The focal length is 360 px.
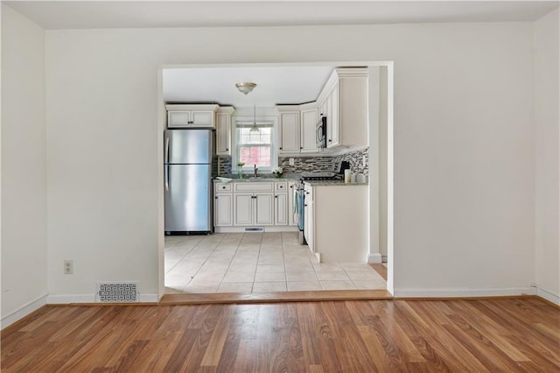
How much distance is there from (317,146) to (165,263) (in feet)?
10.5

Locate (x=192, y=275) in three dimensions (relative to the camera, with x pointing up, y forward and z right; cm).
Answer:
(-87, 348, -86)

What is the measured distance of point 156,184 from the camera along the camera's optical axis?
2742 millimetres

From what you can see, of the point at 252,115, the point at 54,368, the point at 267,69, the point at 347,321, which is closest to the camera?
the point at 54,368

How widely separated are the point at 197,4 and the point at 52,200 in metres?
1.82

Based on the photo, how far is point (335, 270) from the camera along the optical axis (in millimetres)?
3576

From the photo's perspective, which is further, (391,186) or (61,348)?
(391,186)

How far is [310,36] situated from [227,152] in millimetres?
3767

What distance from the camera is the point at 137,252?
275cm

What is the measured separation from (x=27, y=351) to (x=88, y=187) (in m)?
1.18

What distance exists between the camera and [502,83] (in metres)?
2.75

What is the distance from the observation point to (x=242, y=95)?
5645 millimetres

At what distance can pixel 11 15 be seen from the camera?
2.38 metres

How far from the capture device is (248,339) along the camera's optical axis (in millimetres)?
2131

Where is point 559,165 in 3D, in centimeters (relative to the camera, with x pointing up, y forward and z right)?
(16, 259, 203)

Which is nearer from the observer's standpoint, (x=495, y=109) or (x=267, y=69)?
(x=495, y=109)

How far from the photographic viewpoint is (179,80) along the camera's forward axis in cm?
471

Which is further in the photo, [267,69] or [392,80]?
[267,69]

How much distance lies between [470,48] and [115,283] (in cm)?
327

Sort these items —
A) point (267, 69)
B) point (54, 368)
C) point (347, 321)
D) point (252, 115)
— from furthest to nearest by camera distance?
1. point (252, 115)
2. point (267, 69)
3. point (347, 321)
4. point (54, 368)

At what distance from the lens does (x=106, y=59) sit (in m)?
2.72

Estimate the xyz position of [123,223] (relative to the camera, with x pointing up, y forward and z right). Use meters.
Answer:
(-0.29, 2.75, -1.21)

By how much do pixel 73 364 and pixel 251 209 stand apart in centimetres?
415
